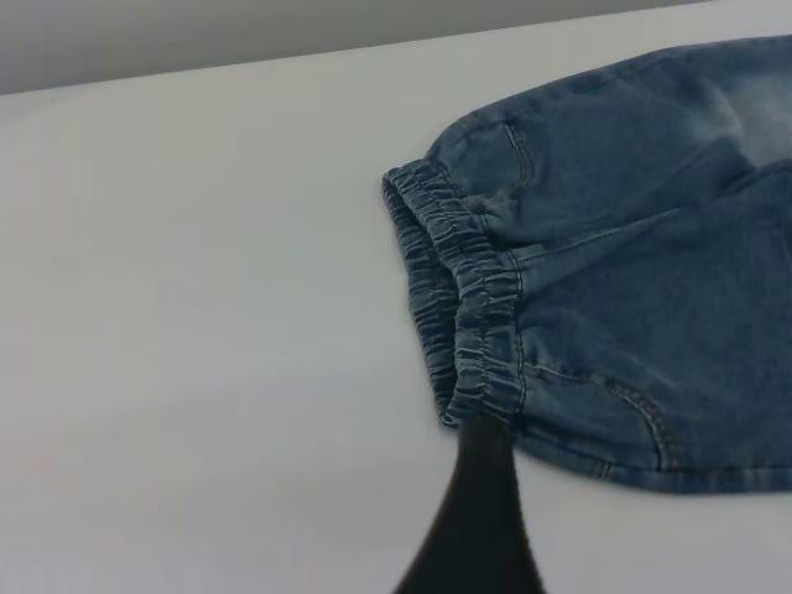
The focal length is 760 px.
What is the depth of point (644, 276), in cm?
53.2
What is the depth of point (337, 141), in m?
0.64
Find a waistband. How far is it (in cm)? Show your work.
Location: (464, 297)
Endpoints: (410, 303), (519, 277)
Apparent size = √((519 − 410)² + (303 − 277)²) = 112 px
Real size ≈ 7.7 cm
Distance = focal length × real size ÷ apparent size = 760 × 7.7 ÷ 112 = 52.2 cm
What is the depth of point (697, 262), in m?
0.54
